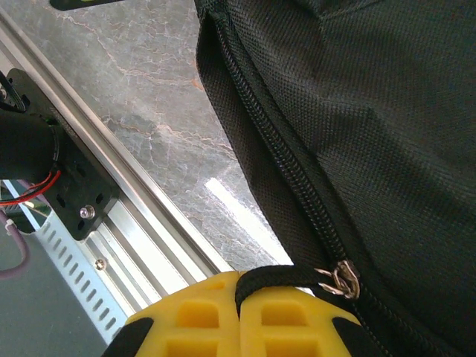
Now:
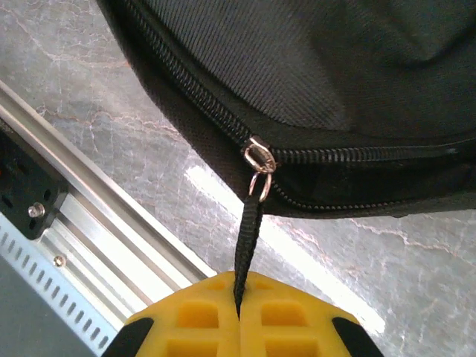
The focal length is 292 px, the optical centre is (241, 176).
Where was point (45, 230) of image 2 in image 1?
[92, 232]
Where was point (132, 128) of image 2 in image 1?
[189, 143]
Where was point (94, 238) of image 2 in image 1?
[135, 246]
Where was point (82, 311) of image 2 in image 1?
[113, 317]
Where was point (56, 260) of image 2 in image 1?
[97, 263]
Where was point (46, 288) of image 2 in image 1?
[83, 290]
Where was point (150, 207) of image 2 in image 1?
[197, 221]
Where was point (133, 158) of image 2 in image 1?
[187, 171]
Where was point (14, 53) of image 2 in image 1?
[90, 66]
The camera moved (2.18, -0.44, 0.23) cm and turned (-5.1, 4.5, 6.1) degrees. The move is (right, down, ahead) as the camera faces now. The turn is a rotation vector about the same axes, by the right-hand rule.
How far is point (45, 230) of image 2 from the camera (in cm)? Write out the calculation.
In image 1: (92, 232)
Lens distortion: small
With the camera's turn undone = (92, 232) rotated by (5.1, -4.5, -6.1) degrees = (70, 224)
Disparity in x = 70 - 45 = 25 px
Pixels from centre = 70 - 241 = -171 px
Depth = (focal length · move right - pixels from centre · move ahead) / disparity = (292 · 2.18 - (-171) · 0.23) / 25 = (636.56 - (-39.33)) / 25 = 675.89 / 25 = 27.0 cm
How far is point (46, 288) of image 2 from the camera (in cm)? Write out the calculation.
In image 1: (83, 290)
Lens distortion: small
With the camera's turn undone = (83, 290) rotated by (5.1, -4.5, -6.1) degrees = (70, 283)
Disparity in x = 70 - 46 = 24 px
Pixels from centre = 70 - 241 = -171 px
Depth = (focal length · move right - pixels from centre · move ahead) / disparity = (292 · 2.18 - (-171) · 0.23) / 24 = (636.56 - (-39.33)) / 24 = 675.89 / 24 = 28.2 cm
